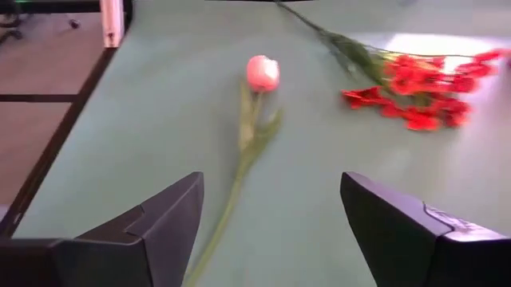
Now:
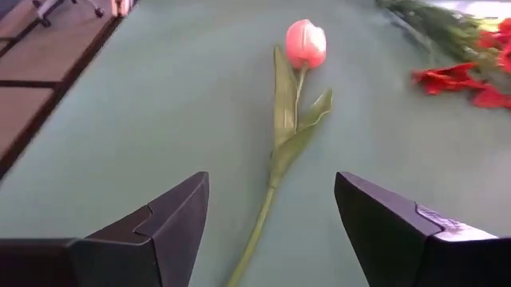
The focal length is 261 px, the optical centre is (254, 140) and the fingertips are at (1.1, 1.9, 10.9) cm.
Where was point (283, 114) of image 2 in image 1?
[246, 128]
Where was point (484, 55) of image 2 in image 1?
[388, 80]
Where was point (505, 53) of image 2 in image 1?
[398, 79]
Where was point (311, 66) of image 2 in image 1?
[266, 90]
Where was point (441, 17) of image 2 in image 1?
[359, 51]
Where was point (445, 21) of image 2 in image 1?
[362, 53]
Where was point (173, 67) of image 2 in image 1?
[161, 91]
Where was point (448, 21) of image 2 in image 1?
[364, 53]
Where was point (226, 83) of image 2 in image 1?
[201, 104]
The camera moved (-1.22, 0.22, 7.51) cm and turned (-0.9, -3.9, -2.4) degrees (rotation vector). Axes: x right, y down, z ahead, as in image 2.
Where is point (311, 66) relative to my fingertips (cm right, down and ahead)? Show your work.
Same point in image 1: (266, 90)
Lens distortion: small
Corrected for the turn = (266, 90) rotated by (0.9, 3.9, 2.4) degrees = (286, 86)
Shift in x = 286 - 311 = -25 px
Pixels from centre = 286 - 254 = 32 px
Depth = (focal length * move right - pixels from centre * move ahead) / shift = (261 * (-1.22) - 32 * 7.51) / (-25) = (-318.42 - 240.32) / (-25) = -558.74 / (-25) = 22.3 cm
Right of the camera = (x - centre x) * depth / focal length = (311 - 254) * 22.3 / 261 = 4.9 cm
Down from the camera = (y - centre y) * depth / focal length = (66 - 140) * 22.3 / 261 = -6.3 cm
Offset = (right, down, depth) - fingertips = (4.9, -6.3, 22.3) - (1.1, 1.9, 10.9) = (3.8, -8.2, 11.4) cm
Between the fingers? no
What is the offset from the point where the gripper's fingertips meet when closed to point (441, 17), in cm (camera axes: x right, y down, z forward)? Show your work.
Same point in image 1: (359, 51)
Lens distortion: small
Corrected for the turn = (359, 51) rotated by (0.9, 3.9, 2.4) degrees = (385, 49)
Shift in x = 385 - 441 = -56 px
Pixels from centre = 385 - 254 = 131 px
Depth = (focal length * move right - pixels from centre * move ahead) / shift = (261 * (-1.22) - 131 * 7.51) / (-56) = (-318.42 - 983.81) / (-56) = -1302.23 / (-56) = 23.3 cm
Right of the camera ≈ 17.0 cm
Down from the camera ≈ -11.1 cm
Offset = (right, down, depth) - fingertips = (17.0, -11.1, 23.3) - (1.1, 1.9, 10.9) = (15.9, -13.0, 12.4) cm
Between the fingers? no
